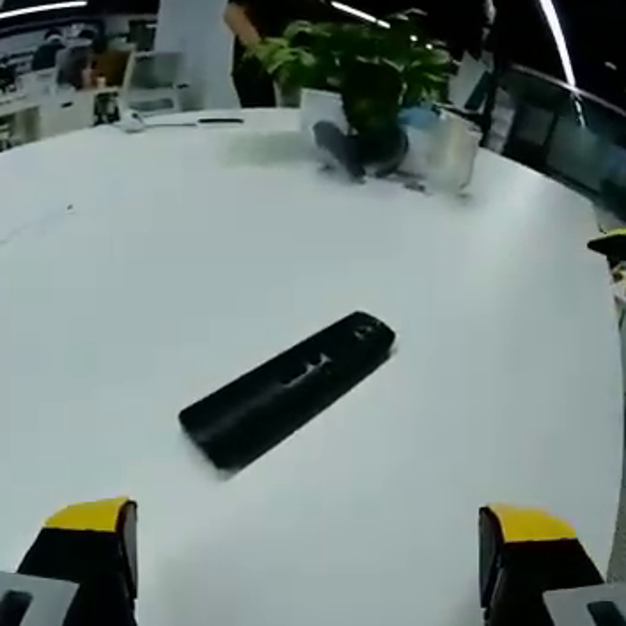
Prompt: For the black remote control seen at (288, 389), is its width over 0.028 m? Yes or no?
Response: Yes.

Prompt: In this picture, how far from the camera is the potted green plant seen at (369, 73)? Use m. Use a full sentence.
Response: Relative to the camera, the potted green plant seen at (369, 73) sits at a depth of 0.53 m.

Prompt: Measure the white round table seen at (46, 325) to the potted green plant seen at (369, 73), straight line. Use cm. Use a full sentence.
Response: The segment joining the white round table seen at (46, 325) and the potted green plant seen at (369, 73) has a length of 60 cm.

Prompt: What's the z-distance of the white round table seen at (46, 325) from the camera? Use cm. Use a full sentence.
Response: The white round table seen at (46, 325) has a depth from the camera of 22 cm.

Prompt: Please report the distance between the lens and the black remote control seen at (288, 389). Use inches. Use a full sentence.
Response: Seen from the camera, the black remote control seen at (288, 389) lies at a depth of 8 in.

